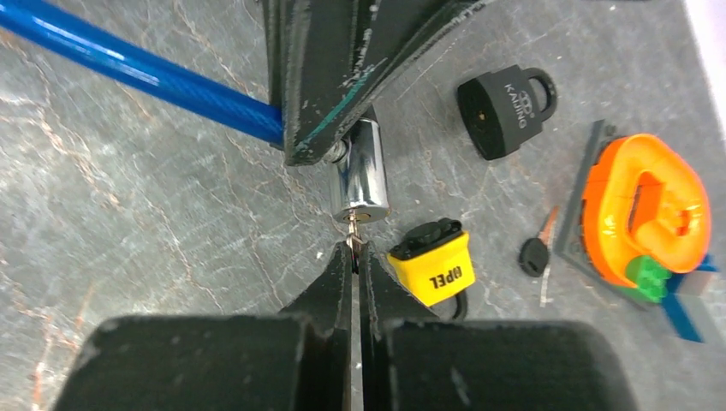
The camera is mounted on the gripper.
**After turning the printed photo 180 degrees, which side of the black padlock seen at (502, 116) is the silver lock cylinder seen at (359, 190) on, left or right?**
right

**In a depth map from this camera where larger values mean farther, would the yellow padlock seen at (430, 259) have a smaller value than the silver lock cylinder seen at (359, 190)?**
no

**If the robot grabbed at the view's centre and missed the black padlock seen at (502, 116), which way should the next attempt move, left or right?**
right

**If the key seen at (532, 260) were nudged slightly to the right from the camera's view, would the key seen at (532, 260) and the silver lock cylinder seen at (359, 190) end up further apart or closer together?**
further apart

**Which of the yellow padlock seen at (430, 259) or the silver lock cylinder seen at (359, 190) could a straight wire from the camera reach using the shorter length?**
the silver lock cylinder

